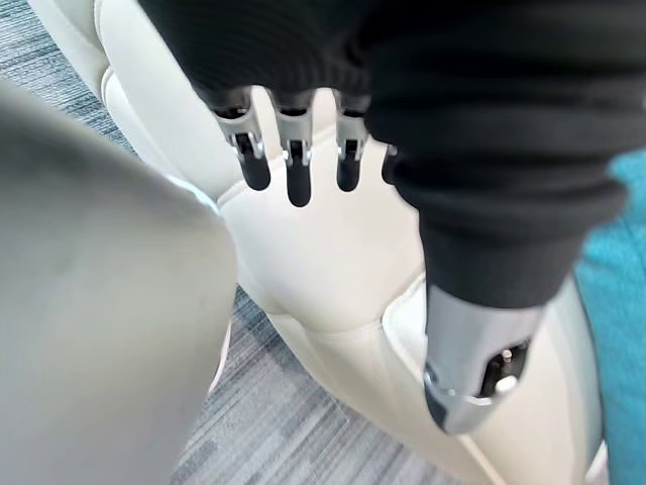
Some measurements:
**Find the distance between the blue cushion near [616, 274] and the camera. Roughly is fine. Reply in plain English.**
282 mm from the camera.

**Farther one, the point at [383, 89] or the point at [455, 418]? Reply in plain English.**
The point at [455, 418] is the more distant one.

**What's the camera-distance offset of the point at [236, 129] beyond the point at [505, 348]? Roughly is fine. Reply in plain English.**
The point at [236, 129] is 60 mm farther back.

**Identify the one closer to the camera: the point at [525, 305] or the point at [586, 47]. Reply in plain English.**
The point at [586, 47], it seems.

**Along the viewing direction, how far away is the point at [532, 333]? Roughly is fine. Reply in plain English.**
69 mm.

